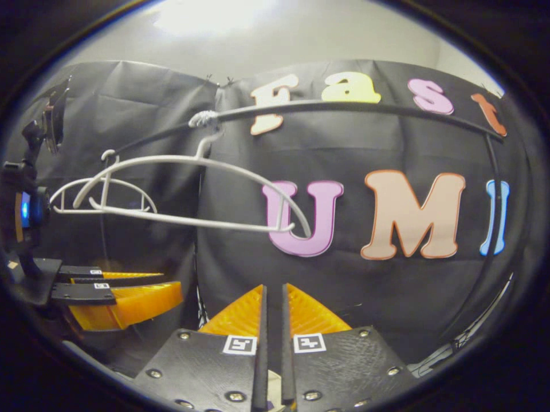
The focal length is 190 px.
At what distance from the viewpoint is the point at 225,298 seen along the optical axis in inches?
29.46

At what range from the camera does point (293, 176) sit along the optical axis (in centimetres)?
66.4

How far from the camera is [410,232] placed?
44.4 cm

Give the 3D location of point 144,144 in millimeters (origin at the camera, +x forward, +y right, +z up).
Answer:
(302, -284, 156)

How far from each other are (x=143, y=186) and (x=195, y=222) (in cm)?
55.3

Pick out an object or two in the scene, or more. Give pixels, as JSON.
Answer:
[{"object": "bare white hanger", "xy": [191, 220]}]

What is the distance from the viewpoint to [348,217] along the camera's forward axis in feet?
1.827

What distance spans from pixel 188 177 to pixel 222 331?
84.2 cm

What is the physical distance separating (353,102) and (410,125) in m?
0.478

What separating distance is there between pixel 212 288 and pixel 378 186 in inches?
34.49

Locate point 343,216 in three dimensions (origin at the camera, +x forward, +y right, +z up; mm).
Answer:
(565, 224, -38)

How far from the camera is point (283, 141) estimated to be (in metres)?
0.684

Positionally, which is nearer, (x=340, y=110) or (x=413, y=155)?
(x=340, y=110)

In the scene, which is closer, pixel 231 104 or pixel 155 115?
pixel 155 115

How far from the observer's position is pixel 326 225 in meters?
0.592

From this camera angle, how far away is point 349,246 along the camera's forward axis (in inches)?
21.73

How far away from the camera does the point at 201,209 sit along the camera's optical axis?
84.7cm

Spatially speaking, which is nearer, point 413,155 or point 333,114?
point 413,155
